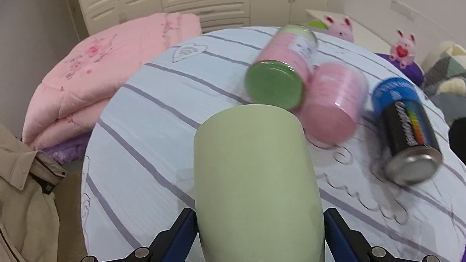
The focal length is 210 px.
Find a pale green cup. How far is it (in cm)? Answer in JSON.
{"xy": [256, 201], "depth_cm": 9.1}
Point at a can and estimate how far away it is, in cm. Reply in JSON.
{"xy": [406, 135], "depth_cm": 14.8}
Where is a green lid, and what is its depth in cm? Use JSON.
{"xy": [280, 72], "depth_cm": 18.7}
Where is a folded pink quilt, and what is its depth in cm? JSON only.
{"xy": [97, 72], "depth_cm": 57.4}
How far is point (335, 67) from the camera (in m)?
0.188
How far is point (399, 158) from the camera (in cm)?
14.9
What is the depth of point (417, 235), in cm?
14.3
